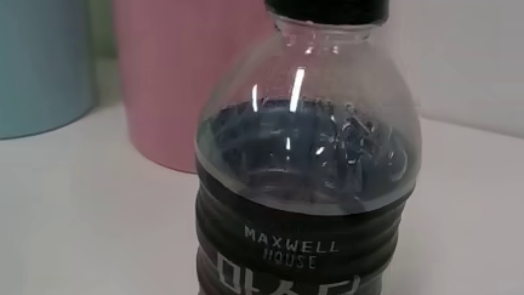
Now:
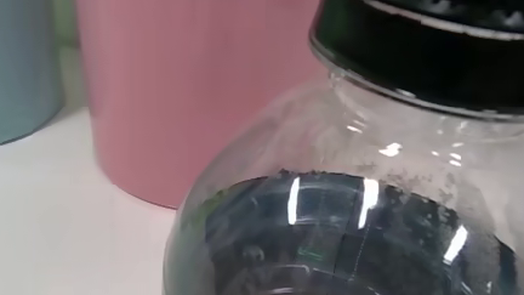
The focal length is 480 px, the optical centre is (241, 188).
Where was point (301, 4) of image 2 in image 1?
hidden
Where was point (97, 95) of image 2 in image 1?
[130, 82]
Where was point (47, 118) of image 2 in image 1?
[85, 109]
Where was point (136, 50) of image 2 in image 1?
[161, 43]
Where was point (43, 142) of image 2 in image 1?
[83, 128]
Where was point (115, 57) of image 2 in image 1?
[145, 50]
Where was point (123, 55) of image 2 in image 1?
[150, 47]
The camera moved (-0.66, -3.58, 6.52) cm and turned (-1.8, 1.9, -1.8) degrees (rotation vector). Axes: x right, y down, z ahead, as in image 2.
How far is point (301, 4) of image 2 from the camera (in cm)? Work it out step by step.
Match in image 1: hidden, so can't triangulate
Depth ≈ 22.6 cm
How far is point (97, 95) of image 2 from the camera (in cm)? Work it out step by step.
Match in image 1: (130, 82)
Lens distortion: small
Without the rotation = (130, 82) rotated by (1.8, -1.9, 1.8) degrees = (116, 61)
Disparity in y = 61 - 95 = -34 px
Pixels from centre = 61 - 188 = -127 px
Depth = (focal length * move down - pixels from centre * move ahead) / disparity = (480 * (-3.58) - (-127) * 6.52) / (-34) = (-1718.4 - (-828.04)) / (-34) = -890.36 / (-34) = 26.2 cm
